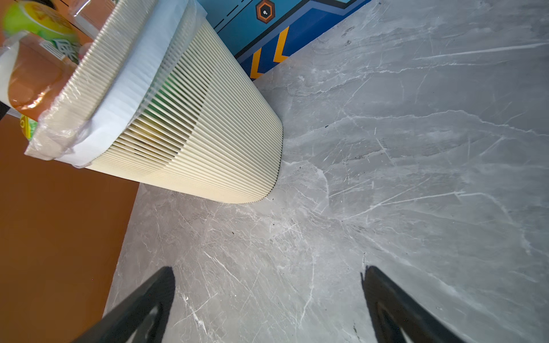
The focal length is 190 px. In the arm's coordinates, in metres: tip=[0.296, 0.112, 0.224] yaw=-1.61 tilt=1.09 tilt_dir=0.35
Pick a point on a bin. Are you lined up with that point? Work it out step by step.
Bin: at (161, 116)
Where the gripper would land if lowered straight down: (361, 276)
Error right in the image: about -0.114 m
Error up in the image: about 0.137 m
Image right, in the arm's axes = (cos(yaw), sin(yaw)) = (cos(-1.61), sin(-1.61)) = (-0.039, -0.999)
Image up, in the arm's axes = (-sin(yaw), cos(yaw)) = (0.999, -0.039)
Move = error right * image right + error up * image up = -0.114 * (-0.039, -0.999) + 0.137 * (0.999, -0.039) = (0.141, 0.109) m
New position = tip + move = (0.296, 0.112) + (0.141, 0.109) = (0.437, 0.221) m
Distance to move = sqrt(0.141^2 + 0.109^2) = 0.178 m
Lined up (within 0.02 m)? 0.178 >= 0.02, so no
